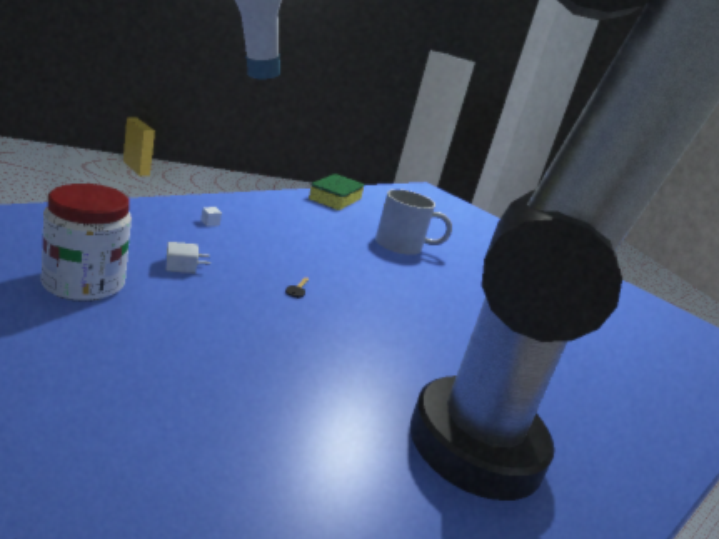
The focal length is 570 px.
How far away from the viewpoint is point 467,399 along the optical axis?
1.600ft

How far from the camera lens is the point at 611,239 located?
16.10 inches

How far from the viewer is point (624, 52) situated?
14.81 inches

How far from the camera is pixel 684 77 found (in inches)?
13.86

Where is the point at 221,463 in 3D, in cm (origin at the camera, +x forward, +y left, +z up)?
(44.5, 10.7, -14.8)

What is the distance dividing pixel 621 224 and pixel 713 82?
10.5 centimetres

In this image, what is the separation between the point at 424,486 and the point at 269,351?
0.668 ft

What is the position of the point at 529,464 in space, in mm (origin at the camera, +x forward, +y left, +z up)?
(480, -137, -157)

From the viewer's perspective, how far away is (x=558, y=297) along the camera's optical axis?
1.348ft

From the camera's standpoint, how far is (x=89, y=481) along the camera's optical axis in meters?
0.40

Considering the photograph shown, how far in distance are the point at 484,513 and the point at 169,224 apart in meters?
0.55

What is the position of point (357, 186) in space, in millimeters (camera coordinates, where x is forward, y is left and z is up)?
(1061, 4, 158)

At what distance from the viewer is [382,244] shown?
2.979 ft

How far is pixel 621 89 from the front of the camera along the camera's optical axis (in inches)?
14.69

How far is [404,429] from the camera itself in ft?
1.75

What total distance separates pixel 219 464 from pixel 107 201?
0.960 feet
